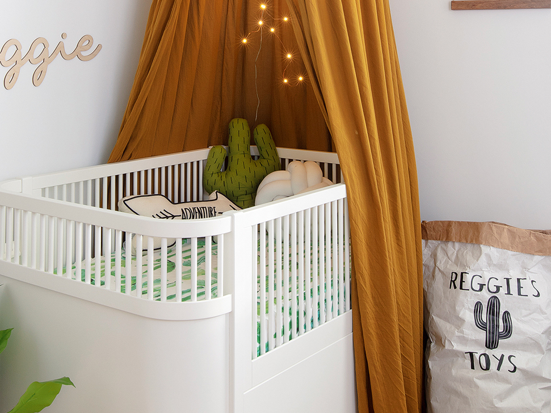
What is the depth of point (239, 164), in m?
2.71
